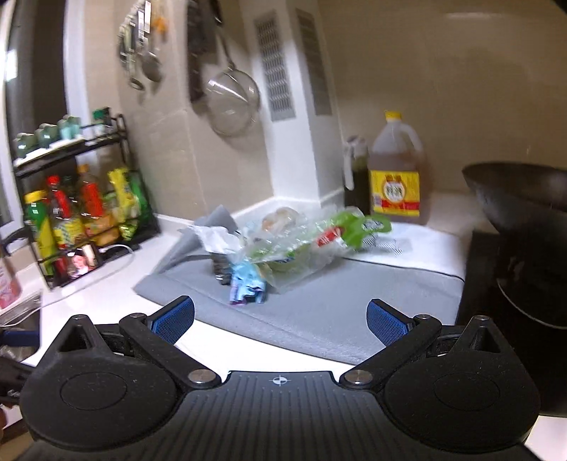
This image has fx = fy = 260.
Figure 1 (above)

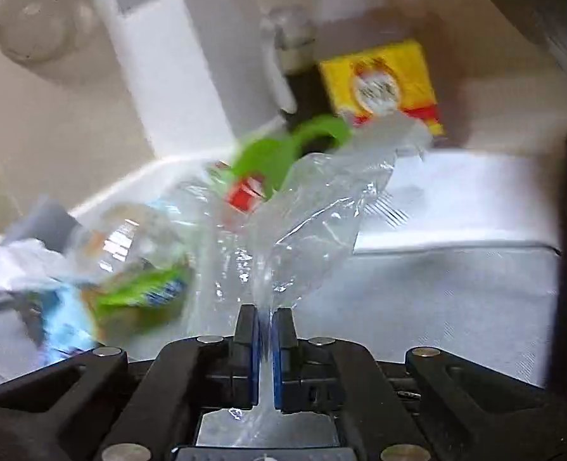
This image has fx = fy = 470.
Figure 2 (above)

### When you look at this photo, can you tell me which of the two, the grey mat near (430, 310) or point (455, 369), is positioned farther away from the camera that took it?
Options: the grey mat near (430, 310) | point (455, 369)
the grey mat near (430, 310)

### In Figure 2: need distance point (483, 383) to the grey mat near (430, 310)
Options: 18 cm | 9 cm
18 cm

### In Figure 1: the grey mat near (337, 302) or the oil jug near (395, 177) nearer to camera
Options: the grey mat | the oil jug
the grey mat

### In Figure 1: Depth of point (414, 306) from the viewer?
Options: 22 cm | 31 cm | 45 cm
31 cm

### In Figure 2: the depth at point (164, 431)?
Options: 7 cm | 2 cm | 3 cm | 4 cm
7 cm

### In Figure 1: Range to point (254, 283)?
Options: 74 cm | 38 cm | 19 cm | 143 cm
38 cm

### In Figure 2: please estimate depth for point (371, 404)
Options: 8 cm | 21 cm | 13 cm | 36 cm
8 cm

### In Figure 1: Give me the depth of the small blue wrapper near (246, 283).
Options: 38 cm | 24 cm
38 cm

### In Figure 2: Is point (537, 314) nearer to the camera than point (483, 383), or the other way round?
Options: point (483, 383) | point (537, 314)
point (483, 383)

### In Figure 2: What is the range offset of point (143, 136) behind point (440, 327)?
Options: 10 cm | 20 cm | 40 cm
40 cm

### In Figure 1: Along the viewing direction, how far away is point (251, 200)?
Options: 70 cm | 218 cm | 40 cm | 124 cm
70 cm

